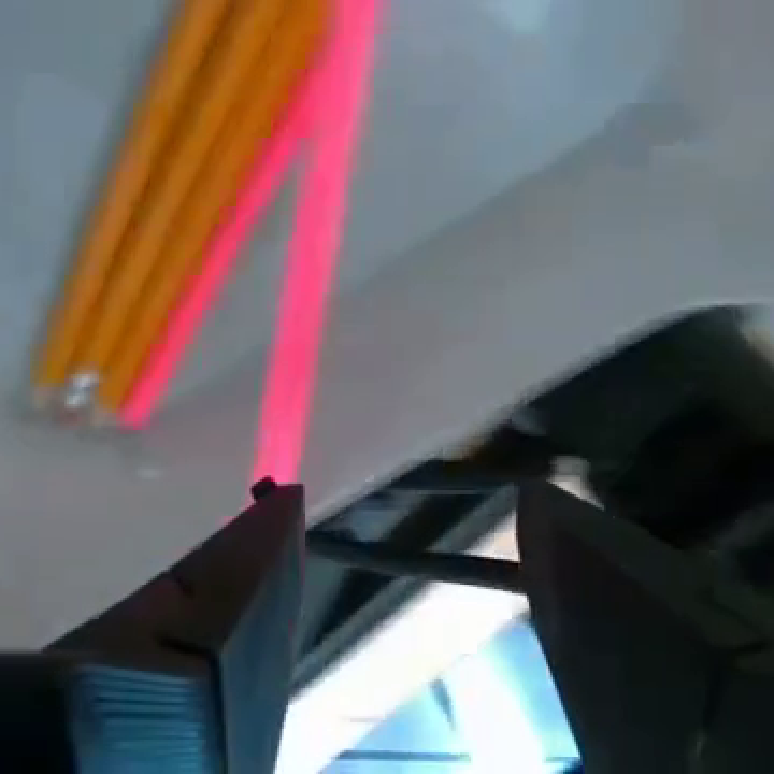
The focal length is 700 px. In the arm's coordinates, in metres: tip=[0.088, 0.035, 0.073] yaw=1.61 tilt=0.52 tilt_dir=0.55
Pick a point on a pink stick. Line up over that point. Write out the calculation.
Pink stick: at (280, 149)
Going straight down, the gripper lands at: (290, 217)
Offset right in the image ≈ -0.001 m
Offset up in the image ≈ 0.018 m
Image right, in the arm's axes = (cos(yaw), sin(yaw)) = (cos(1.61), sin(1.61)) = (-0.039, 0.999)
Image up, in the arm's axes = (-sin(yaw), cos(yaw)) = (-0.999, -0.039)
Move = offset right × image right + offset up × image up = -0.001 × (-0.039, 0.999) + 0.018 × (-0.999, -0.039) = (-0.018, -0.002) m
Target = tip + move = (0.088, 0.035) + (-0.018, -0.002) = (0.070, 0.033) m
Length of the move = √((-0.018)² + (-0.002)²) = 0.018 m
Lined up already (within 0.02 m)? 0.018 < 0.02, so yes
